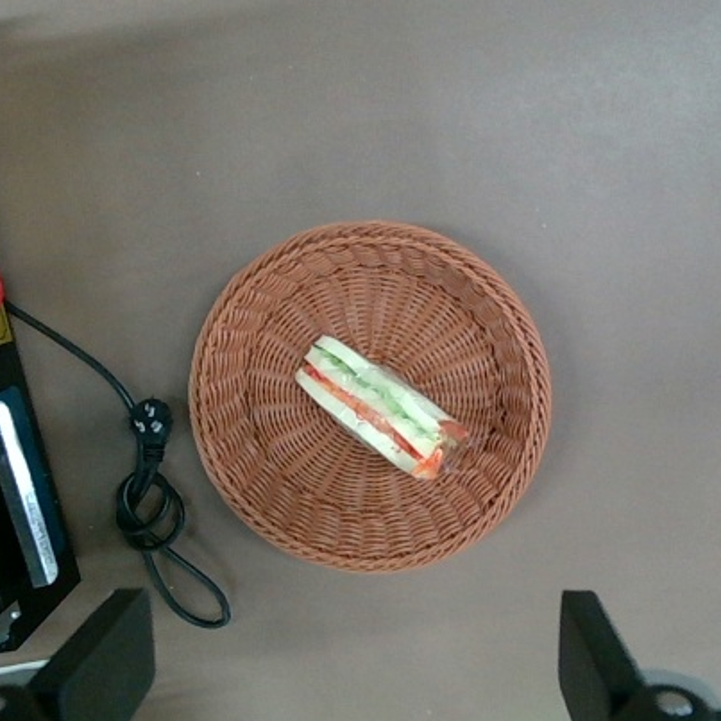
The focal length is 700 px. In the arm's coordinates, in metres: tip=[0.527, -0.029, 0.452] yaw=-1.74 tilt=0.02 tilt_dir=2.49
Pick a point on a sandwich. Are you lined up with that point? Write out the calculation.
Sandwich: at (380, 408)
Going straight down, the gripper lands at: (401, 347)
Gap right in the image ≈ -0.014 m
Gap up in the image ≈ -0.034 m
Image right, in the arm's axes = (cos(yaw), sin(yaw)) = (cos(-1.74), sin(-1.74)) = (-0.168, -0.986)
Image up, in the arm's axes = (-sin(yaw), cos(yaw)) = (0.986, -0.168)
Move = gap right × image right + gap up × image up = -0.014 × (-0.168, -0.986) + (-0.034) × (0.986, -0.168) = (-0.031, 0.020) m
Target = tip + move = (0.527, -0.029) + (-0.031, 0.020) = (0.496, -0.009) m
Distance to move = √((-0.031)² + 0.020²) = 0.037 m
Lined up (within 0.02 m)? 0.037 ≥ 0.02, so no
